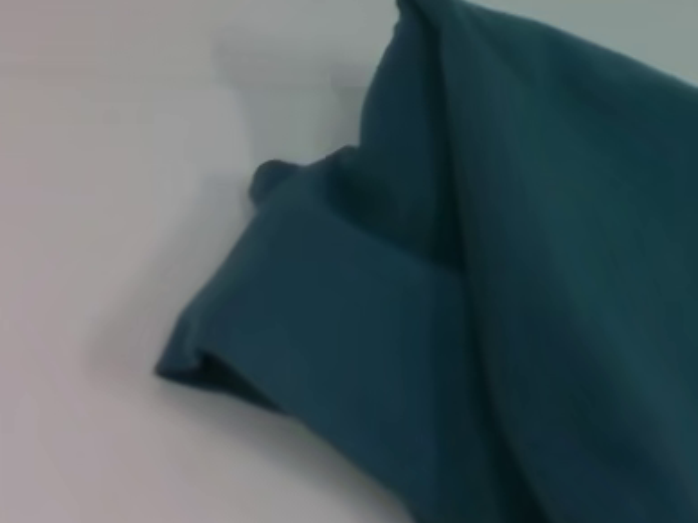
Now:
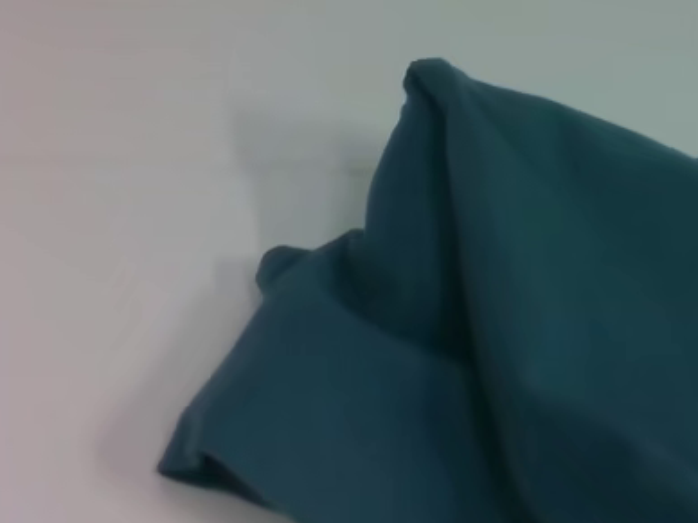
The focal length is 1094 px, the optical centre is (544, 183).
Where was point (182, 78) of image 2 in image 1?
[171, 0]
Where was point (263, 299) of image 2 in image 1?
[257, 211]
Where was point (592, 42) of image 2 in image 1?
out of view
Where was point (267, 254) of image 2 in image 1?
[259, 168]
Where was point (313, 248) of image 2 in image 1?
[307, 164]
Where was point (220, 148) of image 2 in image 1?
[210, 68]
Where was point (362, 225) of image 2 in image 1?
[355, 141]
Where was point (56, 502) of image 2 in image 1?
[50, 399]
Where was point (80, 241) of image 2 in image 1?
[69, 152]
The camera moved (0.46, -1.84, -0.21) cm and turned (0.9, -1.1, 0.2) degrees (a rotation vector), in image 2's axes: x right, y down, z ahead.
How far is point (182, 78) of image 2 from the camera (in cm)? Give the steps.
Match in image 1: (171, 0)
Lens distortion: small
Corrected for the turn = (171, 0) rotated by (-0.9, 1.1, -0.2) degrees = (195, 20)
Parallax in y = 20 − 78 = -58 px
Pixels from centre = 20 − 183 = -163 px
Depth = (focal length × move down − pixels from centre × move ahead) / parallax = (1094 × (-1.84) − (-163) × (-0.21)) / (-58) = (-2012.96 − 34.23) / (-58) = -2047.19 / (-58) = 35.3 cm
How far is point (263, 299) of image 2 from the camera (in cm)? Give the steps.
Match in image 1: (257, 211)
Lens distortion: small
Corrected for the turn = (257, 211) rotated by (-0.9, 1.1, -0.2) degrees = (279, 229)
Parallax in y = 229 − 299 = -70 px
Pixels from centre = 229 − 183 = 46 px
Depth = (focal length × move down − pixels from centre × move ahead) / parallax = (1094 × (-1.84) − 46 × (-0.21)) / (-70) = (-2012.96 − (-9.66)) / (-70) = -2003.3 / (-70) = 28.6 cm
